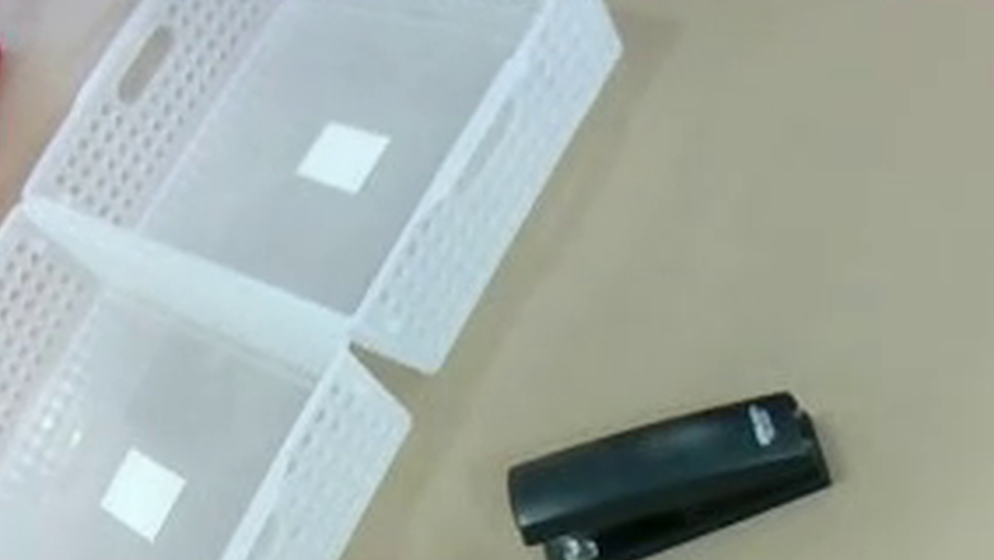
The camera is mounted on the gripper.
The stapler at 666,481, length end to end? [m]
0.116 m

